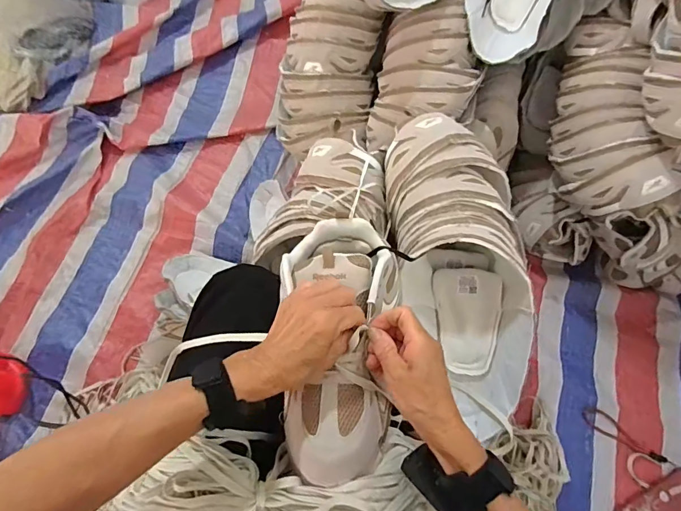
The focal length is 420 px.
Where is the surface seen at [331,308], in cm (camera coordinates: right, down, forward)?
(-0.8, 4.6, 36.2)

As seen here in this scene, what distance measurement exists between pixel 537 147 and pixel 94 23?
106.3cm

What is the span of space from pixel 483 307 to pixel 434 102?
0.324 metres

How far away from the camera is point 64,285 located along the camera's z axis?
80.4 centimetres

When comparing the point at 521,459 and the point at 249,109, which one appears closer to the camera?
the point at 521,459

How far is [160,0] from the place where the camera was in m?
1.074

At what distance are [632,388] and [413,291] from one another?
0.530m

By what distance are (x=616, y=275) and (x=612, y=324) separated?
0.095m

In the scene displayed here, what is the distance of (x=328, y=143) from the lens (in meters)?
0.575

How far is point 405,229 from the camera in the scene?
53.1 cm

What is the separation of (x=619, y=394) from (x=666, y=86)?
51.7 centimetres

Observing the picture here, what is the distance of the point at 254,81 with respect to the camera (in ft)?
3.291

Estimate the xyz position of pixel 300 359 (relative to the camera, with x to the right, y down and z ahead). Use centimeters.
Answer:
(-3.4, 8.8, 35.1)

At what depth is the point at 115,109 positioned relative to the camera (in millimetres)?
935

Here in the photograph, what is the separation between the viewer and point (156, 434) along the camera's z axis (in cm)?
30.3

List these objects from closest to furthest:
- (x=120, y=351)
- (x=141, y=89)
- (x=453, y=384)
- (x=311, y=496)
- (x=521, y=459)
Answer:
(x=311, y=496) → (x=453, y=384) → (x=521, y=459) → (x=120, y=351) → (x=141, y=89)

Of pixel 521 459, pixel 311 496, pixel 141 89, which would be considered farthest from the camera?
pixel 141 89

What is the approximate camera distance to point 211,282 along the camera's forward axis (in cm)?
48.7

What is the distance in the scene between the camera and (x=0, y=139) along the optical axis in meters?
0.863

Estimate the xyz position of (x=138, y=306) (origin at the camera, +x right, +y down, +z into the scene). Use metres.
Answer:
(-0.379, 0.096, 0.784)

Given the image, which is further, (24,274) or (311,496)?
(24,274)

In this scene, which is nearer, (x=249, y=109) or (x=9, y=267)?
(x=9, y=267)

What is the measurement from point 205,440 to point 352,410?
14.5 cm
